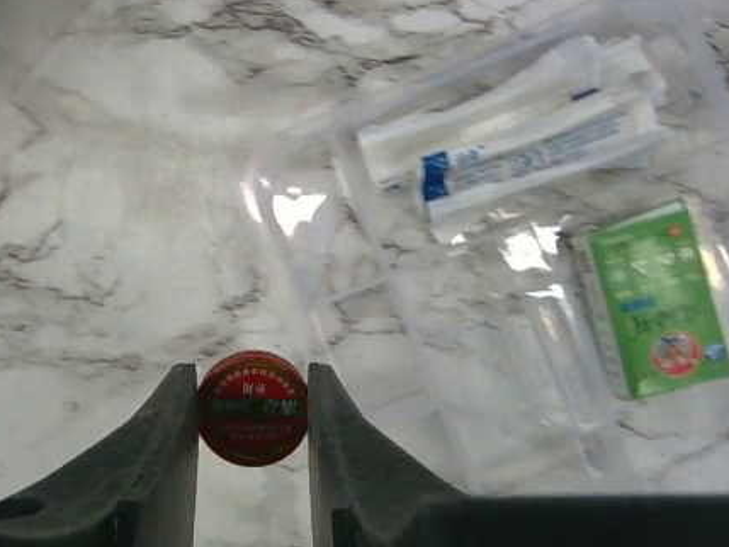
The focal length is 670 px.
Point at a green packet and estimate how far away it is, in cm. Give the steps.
Position in the image: (641, 264)
Opposite edges: (633, 216), (676, 389)
Size in the image = √((676 − 633)² + (389 − 216)²) = 178 px
True size ≈ 5.8 cm
Depth = focal length × true size / size in the image = 670 × 5.8 / 178 = 21.8 cm
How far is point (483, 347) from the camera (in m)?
0.241
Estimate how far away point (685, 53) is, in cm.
23.3
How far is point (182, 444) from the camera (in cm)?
10.6
